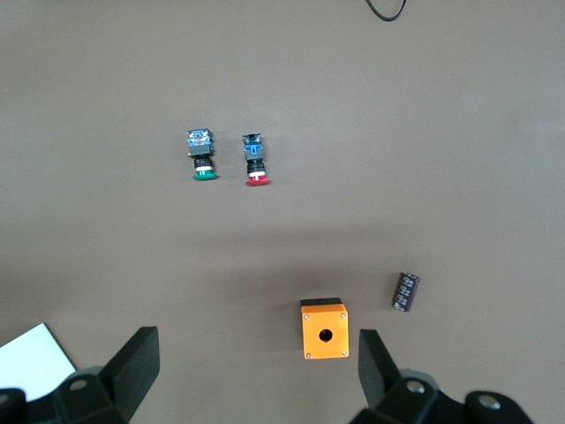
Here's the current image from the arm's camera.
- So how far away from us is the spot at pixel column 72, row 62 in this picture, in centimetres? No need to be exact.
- 55 cm
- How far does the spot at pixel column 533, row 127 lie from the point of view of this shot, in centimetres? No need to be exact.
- 57 cm
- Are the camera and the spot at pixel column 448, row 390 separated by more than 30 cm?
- yes
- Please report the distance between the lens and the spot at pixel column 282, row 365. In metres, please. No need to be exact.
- 0.62 m
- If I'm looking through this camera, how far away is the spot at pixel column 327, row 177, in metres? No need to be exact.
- 0.58 m
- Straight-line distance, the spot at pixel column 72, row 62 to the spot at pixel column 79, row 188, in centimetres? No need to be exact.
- 21 cm
